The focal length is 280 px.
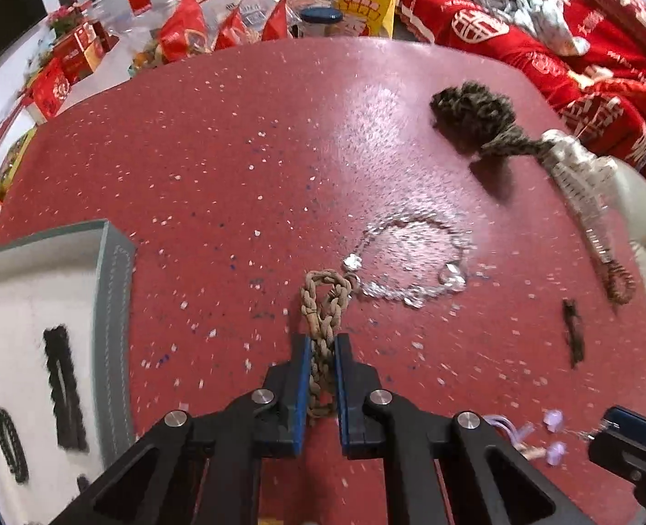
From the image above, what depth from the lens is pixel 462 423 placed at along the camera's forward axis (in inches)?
2.35

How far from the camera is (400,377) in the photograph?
0.451 ft

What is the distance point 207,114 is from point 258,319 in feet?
0.582

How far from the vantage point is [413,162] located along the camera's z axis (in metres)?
0.193

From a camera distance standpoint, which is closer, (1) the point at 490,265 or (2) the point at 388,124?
(1) the point at 490,265

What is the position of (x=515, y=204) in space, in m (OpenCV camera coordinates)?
(0.157, -0.048, 0.189)

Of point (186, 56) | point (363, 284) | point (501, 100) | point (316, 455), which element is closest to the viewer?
point (316, 455)

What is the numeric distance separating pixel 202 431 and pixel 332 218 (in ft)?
0.446

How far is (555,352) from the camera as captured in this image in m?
0.146

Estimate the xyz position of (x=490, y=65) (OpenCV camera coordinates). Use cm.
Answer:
(25.4, -30.2, 29.3)

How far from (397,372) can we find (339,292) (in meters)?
0.054

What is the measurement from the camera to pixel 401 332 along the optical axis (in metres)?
0.147

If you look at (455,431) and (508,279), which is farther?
(508,279)

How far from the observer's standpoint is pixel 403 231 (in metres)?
0.170

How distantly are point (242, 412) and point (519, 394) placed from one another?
0.555 ft

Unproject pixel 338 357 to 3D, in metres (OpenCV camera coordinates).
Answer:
(0.006, 0.035, 0.100)

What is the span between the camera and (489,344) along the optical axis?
147 millimetres

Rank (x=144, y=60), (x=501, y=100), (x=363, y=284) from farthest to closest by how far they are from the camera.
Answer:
1. (x=144, y=60)
2. (x=501, y=100)
3. (x=363, y=284)

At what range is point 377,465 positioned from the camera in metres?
0.119

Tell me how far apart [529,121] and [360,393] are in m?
0.365

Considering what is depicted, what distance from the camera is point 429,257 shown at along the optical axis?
0.540 feet

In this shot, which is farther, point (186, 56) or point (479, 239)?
point (186, 56)

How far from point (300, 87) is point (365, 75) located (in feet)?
0.234
